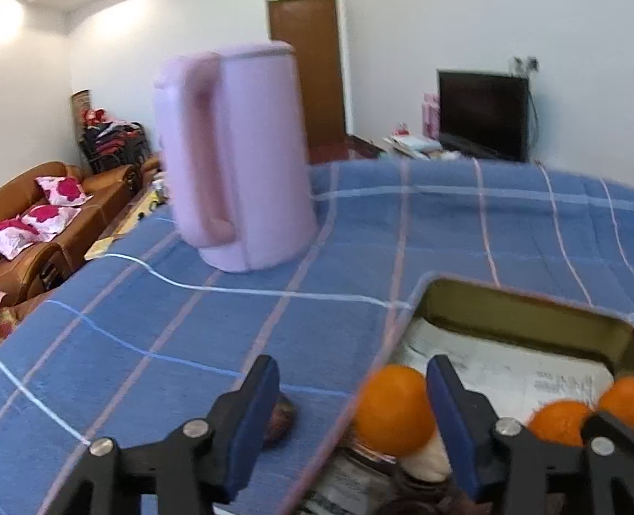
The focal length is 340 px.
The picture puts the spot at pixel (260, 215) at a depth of 31.1 centimetres.
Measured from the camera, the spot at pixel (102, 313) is 26.1 centimetres away.
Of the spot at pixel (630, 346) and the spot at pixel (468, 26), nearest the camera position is the spot at pixel (630, 346).
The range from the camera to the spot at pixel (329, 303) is 26.7 centimetres.
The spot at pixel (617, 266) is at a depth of 25.3 centimetres.
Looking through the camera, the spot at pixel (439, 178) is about 36.7 centimetres away.
